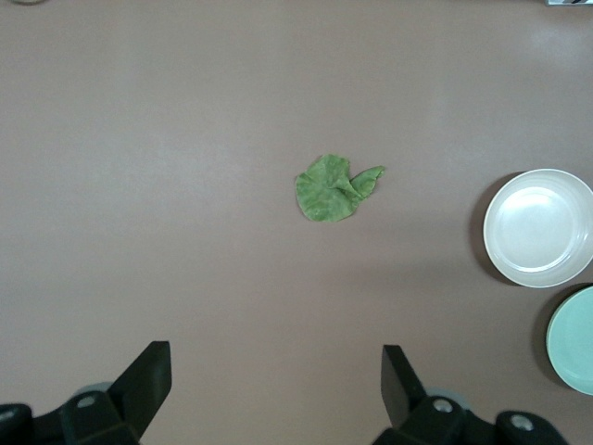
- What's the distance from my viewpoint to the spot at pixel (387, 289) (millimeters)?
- Seen from the camera, the spot at pixel (387, 289) lies at a depth of 623 millimeters.
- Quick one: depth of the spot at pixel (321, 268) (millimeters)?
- Relative to the camera, the spot at pixel (321, 268) sits at a depth of 619 millimeters.
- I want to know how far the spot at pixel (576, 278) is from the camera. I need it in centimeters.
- The camera sees the spot at pixel (576, 278) at a depth of 62 centimeters.
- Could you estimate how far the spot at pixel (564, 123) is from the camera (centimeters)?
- From the viewpoint of this photo, the spot at pixel (564, 123) is 60 centimeters away.
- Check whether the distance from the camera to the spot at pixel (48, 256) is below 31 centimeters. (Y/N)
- N.
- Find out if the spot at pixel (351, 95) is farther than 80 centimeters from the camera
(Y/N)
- N.
